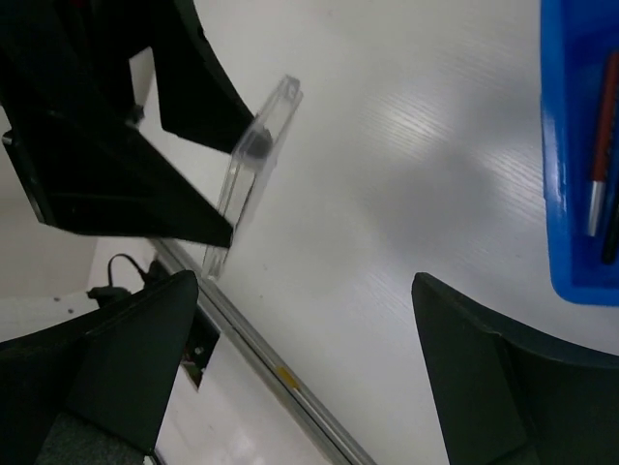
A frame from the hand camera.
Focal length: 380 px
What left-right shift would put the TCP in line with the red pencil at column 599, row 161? right 20.4 centimeters
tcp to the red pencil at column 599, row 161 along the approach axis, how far ~12.8 centimeters
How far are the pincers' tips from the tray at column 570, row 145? ~18.7 centimeters
